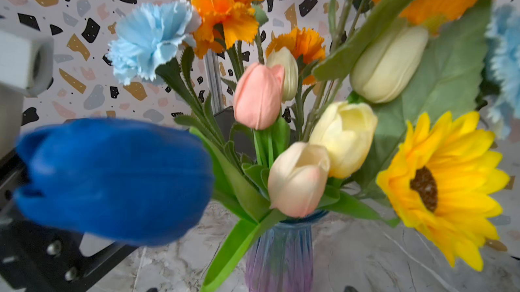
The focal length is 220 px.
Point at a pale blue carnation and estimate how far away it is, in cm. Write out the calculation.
Location: (155, 29)
Edges: (116, 78), (186, 0)
Span in pixels = sqrt((186 - 116)^2 + (78 - 0)^2) = 105 px
True span ≈ 6.1 cm
Distance = focal length * true span / span in pixels = 220 * 6.1 / 105 = 12.8 cm
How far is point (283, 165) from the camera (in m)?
0.113
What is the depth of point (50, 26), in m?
0.442
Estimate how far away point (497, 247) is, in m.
0.405
